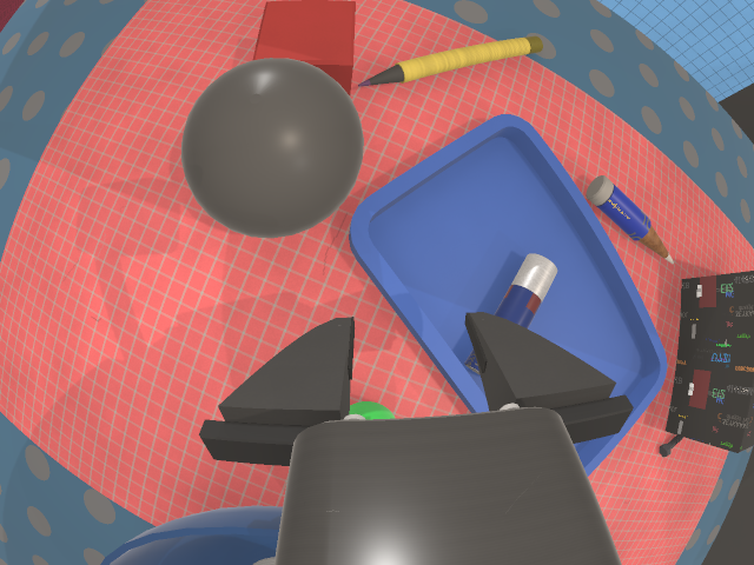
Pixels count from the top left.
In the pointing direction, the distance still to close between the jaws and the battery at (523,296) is 3 centimeters.
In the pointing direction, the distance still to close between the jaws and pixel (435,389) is 2 centimeters.
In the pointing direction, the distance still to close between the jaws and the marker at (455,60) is 11 centimeters.
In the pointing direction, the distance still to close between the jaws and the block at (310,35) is 7 centimeters.
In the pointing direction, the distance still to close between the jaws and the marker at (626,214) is 7 centimeters.
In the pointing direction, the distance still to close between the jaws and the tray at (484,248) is 6 centimeters.
